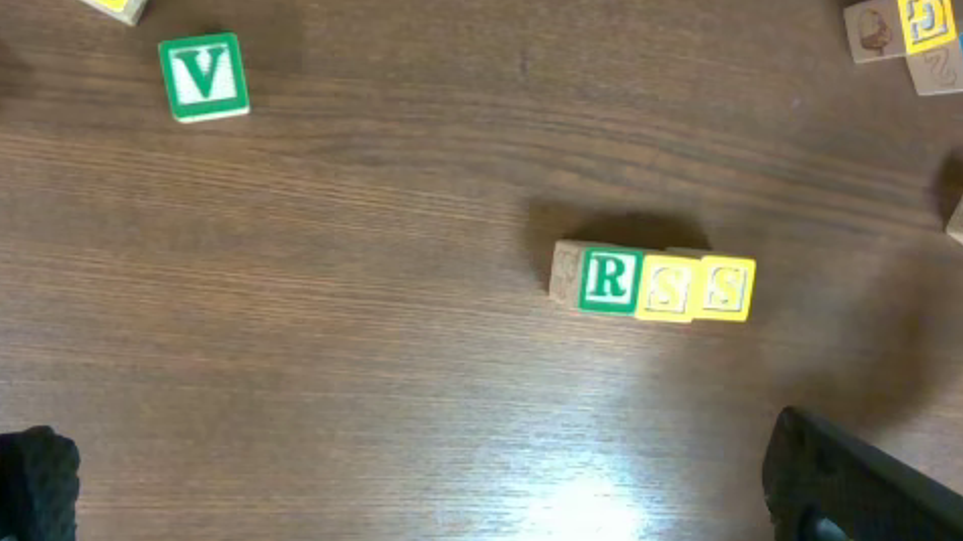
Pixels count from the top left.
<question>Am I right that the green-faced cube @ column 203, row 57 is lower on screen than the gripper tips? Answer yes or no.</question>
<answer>No.</answer>
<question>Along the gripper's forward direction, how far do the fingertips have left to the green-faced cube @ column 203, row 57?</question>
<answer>Roughly 7.5 inches ahead of the tips.</answer>
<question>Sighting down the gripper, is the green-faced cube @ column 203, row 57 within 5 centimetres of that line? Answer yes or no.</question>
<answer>no</answer>
